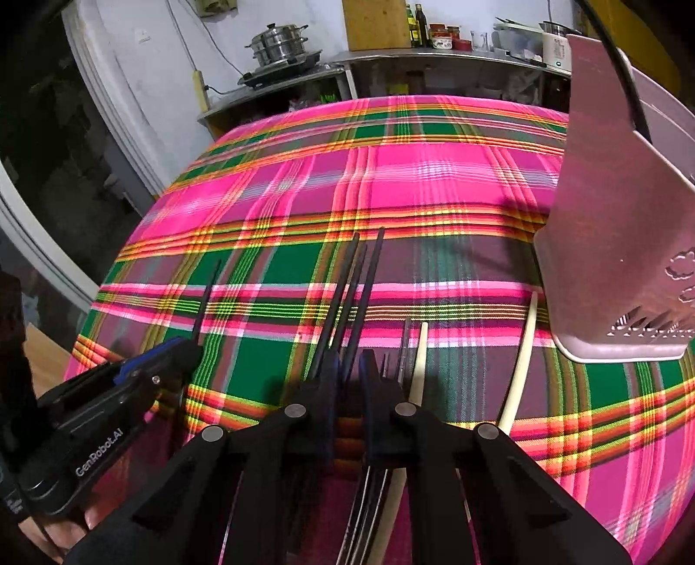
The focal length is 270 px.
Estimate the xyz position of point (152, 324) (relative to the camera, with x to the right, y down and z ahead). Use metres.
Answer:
(-0.165, 0.028, 0.182)

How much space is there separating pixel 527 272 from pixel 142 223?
17.96 inches

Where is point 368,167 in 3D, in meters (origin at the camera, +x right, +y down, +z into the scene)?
(0.020, -0.114, 0.227)

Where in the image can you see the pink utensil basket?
(626, 244)

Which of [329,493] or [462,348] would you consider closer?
[329,493]

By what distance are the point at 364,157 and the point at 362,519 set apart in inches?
11.03

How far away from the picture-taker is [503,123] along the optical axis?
255mm

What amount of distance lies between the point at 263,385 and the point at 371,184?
0.17 metres

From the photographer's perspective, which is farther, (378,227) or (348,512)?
(378,227)

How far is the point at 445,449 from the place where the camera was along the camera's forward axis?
60mm

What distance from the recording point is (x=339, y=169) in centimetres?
23.6

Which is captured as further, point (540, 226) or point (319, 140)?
point (319, 140)

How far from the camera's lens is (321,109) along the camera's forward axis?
391 millimetres

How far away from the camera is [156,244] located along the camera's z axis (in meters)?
0.25

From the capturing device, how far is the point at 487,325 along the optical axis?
12.4cm

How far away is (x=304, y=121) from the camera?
366 mm

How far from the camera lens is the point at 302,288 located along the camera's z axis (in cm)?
16.7

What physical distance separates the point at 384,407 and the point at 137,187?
201.6cm
